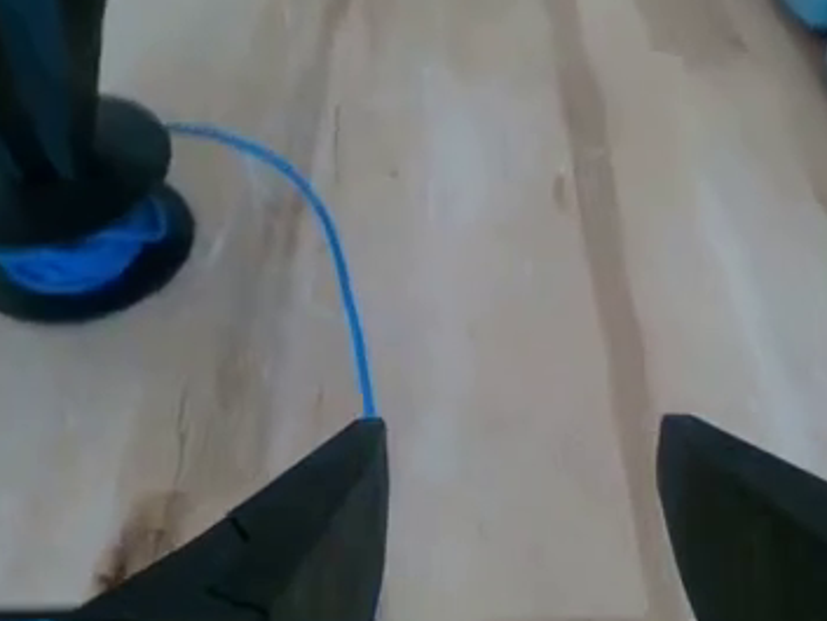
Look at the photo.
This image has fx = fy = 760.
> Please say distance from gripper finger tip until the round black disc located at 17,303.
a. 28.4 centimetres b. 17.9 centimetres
b
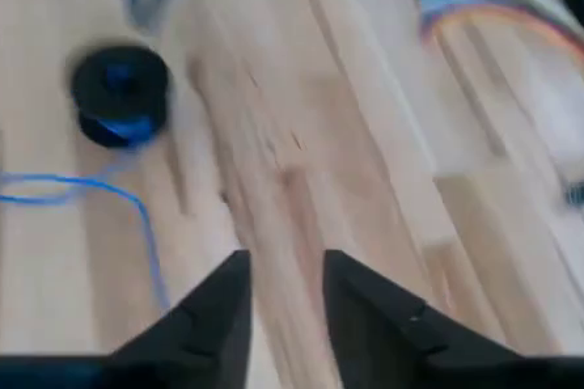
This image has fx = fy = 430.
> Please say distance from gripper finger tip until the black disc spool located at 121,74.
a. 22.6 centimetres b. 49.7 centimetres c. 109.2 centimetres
a
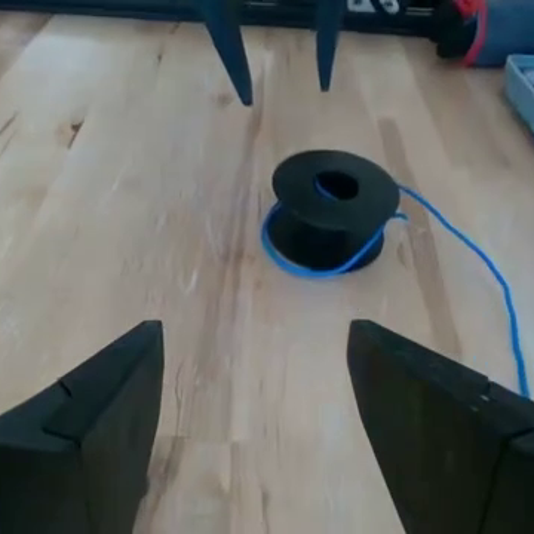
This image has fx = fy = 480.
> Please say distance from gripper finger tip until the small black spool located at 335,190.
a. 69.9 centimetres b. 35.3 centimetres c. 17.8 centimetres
c
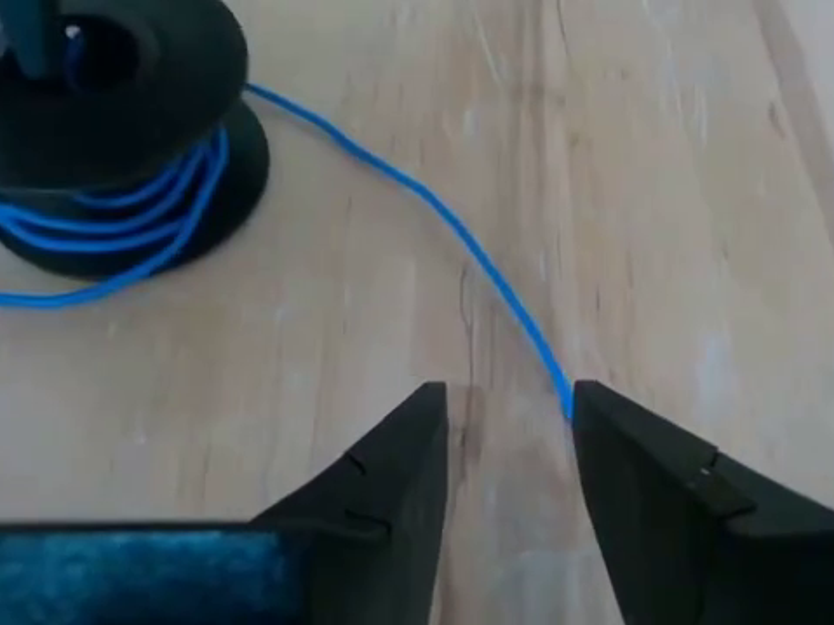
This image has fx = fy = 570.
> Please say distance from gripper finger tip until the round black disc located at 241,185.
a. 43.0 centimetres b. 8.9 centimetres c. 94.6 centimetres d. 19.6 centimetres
b
